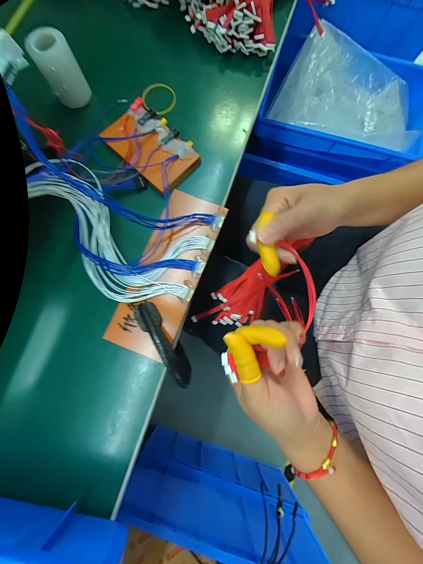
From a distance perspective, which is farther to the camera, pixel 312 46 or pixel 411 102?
pixel 411 102

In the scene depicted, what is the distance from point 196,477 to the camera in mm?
677

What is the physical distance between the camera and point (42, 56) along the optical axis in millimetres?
279

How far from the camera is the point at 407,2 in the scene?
2.450ft

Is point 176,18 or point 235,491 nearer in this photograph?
point 176,18

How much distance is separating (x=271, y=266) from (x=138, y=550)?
0.790 metres

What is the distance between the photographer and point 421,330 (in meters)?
0.206

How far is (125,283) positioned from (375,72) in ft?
2.814

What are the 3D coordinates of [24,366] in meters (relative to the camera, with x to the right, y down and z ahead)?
(-0.313, 0.141, 0.398)

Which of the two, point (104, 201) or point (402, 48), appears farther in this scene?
point (402, 48)

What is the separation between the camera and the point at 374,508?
237 mm

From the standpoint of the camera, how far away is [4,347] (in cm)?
39.5

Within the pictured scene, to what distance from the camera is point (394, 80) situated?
25.35 inches

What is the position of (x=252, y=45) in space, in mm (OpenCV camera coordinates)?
(58, -334, 336)

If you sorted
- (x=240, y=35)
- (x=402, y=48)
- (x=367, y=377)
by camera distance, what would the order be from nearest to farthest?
(x=367, y=377)
(x=240, y=35)
(x=402, y=48)

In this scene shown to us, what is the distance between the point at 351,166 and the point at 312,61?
0.274 m

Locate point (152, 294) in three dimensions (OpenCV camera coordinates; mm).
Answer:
(-68, 14, 272)

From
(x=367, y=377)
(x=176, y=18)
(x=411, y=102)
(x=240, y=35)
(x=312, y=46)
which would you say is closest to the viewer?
(x=367, y=377)

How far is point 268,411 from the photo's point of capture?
21.8 centimetres

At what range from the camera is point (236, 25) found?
323 millimetres

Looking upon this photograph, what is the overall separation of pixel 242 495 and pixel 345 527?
0.537 metres

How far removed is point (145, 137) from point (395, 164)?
2.131ft

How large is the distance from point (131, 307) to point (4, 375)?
0.285 m
